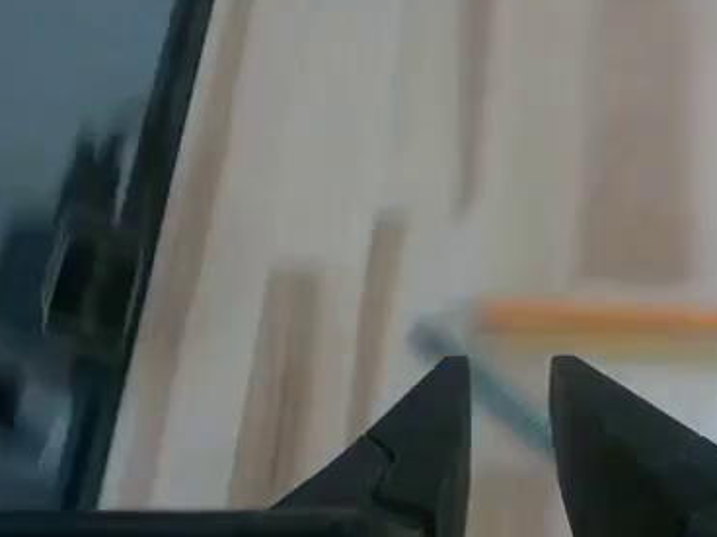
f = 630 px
Prompt: How far into the scene is the orange pencil at <706, 323>, counting from the camera in metres? Round it. Leave out the unit.
Response: 0.23

Prompt: Determine the distance from pixel <622, 310> to pixel <597, 448>. (Unit: metres) Round it. Leave out the unit.
Response: 0.18

Prompt: What is the Euclidean distance between the orange pencil at <706, 323> and pixel <507, 125> in metres? Round it. Leave out the unit.
Response: 0.12

Prompt: Give me the range from the camera to pixel <597, 448>. (Unit: metres) Round it. Leave out the unit.
Response: 0.08

